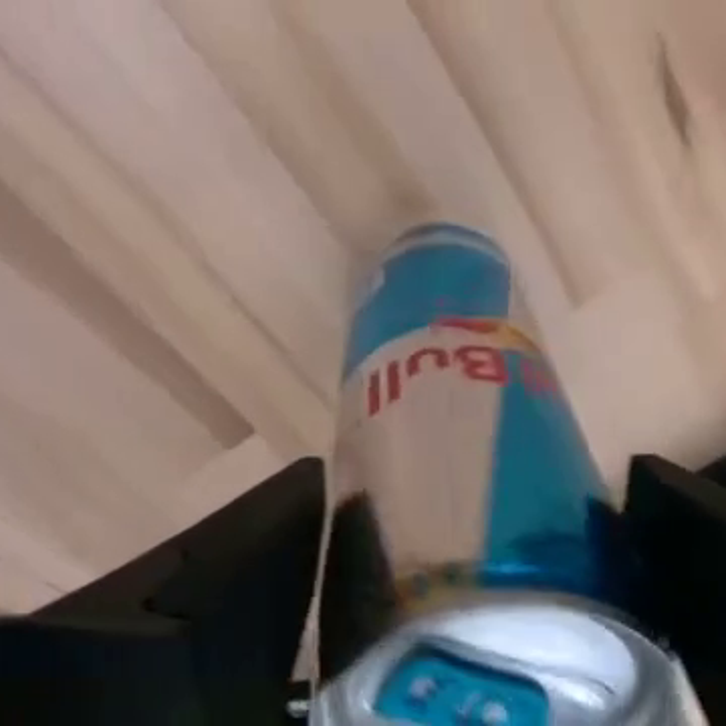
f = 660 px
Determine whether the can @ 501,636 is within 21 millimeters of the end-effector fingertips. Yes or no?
No
